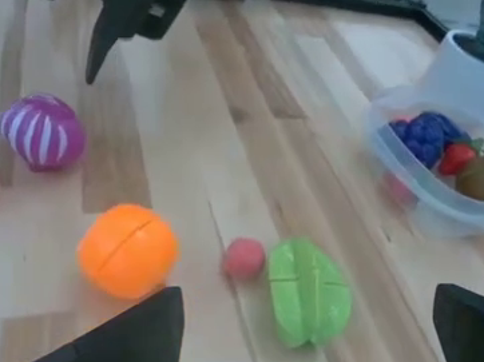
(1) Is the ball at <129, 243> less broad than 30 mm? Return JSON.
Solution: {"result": false}
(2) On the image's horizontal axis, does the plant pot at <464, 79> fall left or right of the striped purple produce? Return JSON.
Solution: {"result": "right"}
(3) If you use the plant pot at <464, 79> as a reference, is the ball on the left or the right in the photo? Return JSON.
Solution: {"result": "left"}
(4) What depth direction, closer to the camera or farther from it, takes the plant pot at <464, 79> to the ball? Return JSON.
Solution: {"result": "closer"}
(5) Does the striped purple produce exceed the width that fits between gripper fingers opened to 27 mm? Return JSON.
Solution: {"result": true}
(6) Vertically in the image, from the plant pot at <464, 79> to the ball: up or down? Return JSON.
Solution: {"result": "down"}
